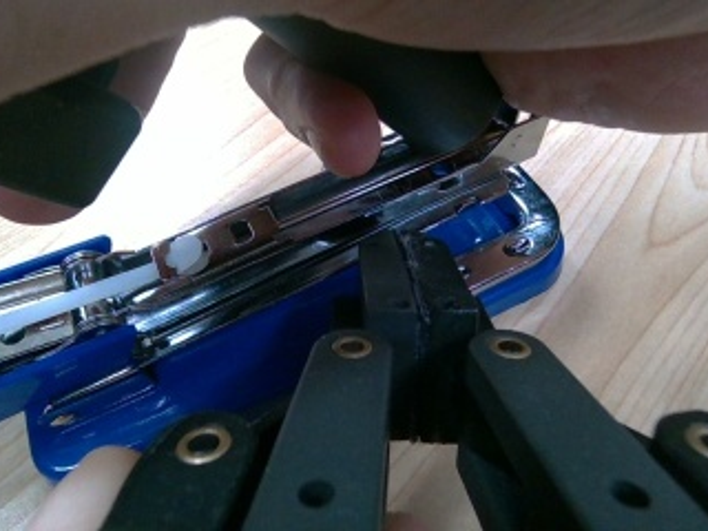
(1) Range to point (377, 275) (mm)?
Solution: 83 millimeters
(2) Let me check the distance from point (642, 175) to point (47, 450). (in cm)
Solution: 17.3 centimeters
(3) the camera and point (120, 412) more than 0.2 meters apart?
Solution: No
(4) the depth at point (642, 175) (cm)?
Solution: 14.9 centimeters
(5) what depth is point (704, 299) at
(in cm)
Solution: 12.4 centimeters
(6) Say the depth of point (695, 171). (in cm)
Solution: 15.0 centimeters
